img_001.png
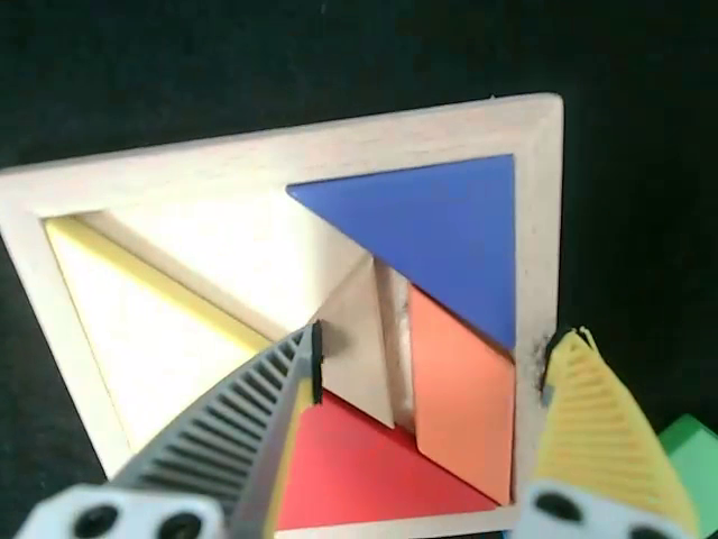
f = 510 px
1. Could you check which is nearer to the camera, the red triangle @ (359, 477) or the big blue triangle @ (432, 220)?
big blue triangle
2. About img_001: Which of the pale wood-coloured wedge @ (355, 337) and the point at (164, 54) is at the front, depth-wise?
point at (164, 54)
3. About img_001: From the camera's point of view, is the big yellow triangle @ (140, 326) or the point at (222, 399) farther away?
big yellow triangle @ (140, 326)
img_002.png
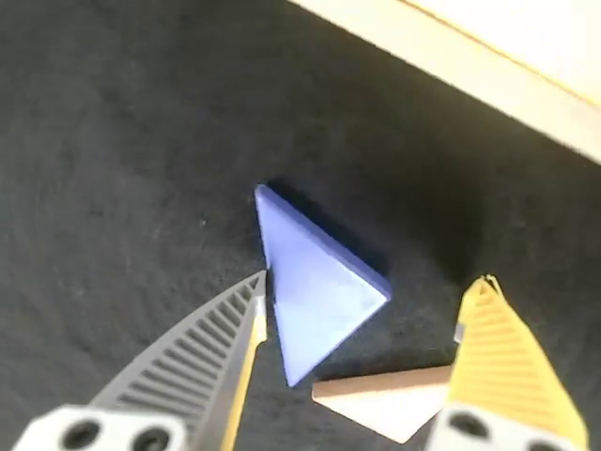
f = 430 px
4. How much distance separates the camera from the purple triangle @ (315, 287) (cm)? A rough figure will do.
12
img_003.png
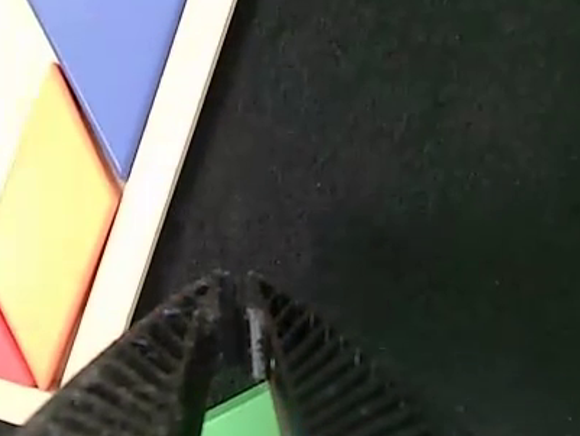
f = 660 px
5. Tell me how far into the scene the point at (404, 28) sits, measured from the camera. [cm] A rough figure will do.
16
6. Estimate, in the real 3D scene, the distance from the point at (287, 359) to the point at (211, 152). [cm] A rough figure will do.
7
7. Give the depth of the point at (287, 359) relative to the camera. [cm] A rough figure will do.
11
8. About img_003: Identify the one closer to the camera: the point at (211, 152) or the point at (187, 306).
point at (187, 306)
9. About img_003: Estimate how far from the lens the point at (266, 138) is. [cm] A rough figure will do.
16
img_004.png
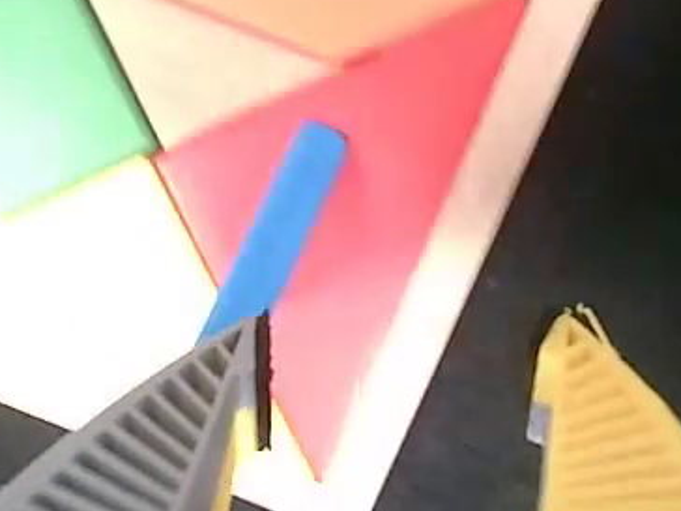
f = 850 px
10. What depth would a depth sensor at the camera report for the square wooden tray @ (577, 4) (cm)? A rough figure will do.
14
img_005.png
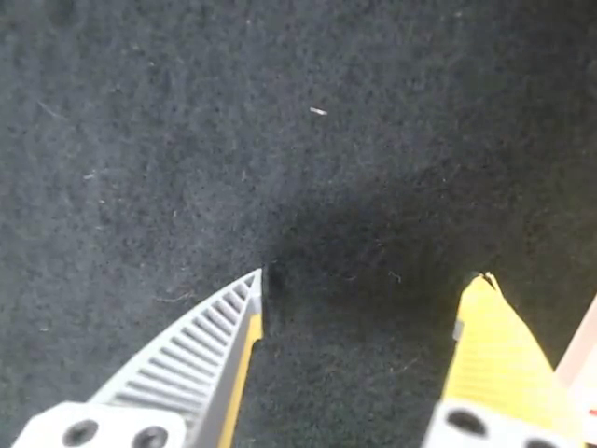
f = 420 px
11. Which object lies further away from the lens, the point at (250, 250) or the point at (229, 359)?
point at (250, 250)
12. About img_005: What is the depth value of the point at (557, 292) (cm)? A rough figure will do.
13
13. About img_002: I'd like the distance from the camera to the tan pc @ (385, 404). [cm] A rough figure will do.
14
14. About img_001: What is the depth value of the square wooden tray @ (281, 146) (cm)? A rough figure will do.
11
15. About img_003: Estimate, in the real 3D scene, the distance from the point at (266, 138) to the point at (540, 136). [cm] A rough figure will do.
7
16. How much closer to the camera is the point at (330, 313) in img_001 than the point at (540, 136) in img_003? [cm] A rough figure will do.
4
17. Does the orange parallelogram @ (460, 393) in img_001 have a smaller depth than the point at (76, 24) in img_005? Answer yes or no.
no
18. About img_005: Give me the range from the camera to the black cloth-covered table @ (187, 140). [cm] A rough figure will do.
11
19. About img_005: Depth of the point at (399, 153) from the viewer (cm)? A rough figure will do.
11
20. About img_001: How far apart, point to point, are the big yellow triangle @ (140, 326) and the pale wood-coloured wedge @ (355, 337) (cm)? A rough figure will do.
5
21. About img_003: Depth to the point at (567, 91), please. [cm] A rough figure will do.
17
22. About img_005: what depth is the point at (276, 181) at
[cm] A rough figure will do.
12
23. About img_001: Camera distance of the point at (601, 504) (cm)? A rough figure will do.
7
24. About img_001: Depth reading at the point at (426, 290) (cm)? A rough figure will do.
12
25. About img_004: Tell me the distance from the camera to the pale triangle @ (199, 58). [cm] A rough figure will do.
15
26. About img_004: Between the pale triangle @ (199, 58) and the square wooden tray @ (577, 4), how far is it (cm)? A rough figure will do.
6
